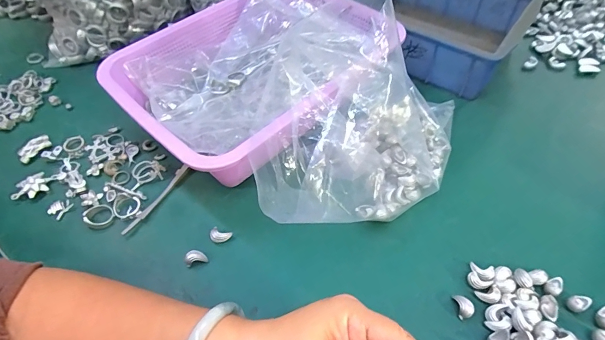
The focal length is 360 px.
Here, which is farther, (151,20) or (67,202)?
(151,20)

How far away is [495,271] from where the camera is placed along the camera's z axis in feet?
1.028

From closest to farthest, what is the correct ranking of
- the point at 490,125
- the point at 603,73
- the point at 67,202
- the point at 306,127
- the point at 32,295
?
the point at 32,295 < the point at 306,127 < the point at 67,202 < the point at 490,125 < the point at 603,73

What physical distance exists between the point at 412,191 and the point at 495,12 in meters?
0.331

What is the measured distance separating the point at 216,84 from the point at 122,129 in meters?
0.128

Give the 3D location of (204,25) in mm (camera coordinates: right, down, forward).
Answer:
(-124, -182, 459)

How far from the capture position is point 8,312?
235 millimetres

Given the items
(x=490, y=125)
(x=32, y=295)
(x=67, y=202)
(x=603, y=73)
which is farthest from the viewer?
(x=603, y=73)

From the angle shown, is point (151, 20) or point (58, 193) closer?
point (58, 193)

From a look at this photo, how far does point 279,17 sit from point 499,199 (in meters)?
0.325

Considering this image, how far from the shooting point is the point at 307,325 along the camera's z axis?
8.62 inches

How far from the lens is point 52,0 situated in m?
0.479

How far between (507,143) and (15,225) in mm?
531

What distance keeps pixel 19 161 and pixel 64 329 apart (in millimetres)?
270

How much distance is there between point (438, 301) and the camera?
1.020 feet

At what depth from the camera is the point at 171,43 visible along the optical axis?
0.435m

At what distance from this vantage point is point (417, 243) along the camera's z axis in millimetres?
345

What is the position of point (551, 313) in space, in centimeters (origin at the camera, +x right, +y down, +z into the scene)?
(20.2, 11.6, 29.4)

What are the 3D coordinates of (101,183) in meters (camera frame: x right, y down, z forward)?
(-0.219, 0.015, 0.395)

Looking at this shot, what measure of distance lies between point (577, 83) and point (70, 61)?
69.6 cm

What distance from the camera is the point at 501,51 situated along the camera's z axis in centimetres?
40.6

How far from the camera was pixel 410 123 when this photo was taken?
1.322 feet

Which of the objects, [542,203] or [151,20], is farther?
[151,20]
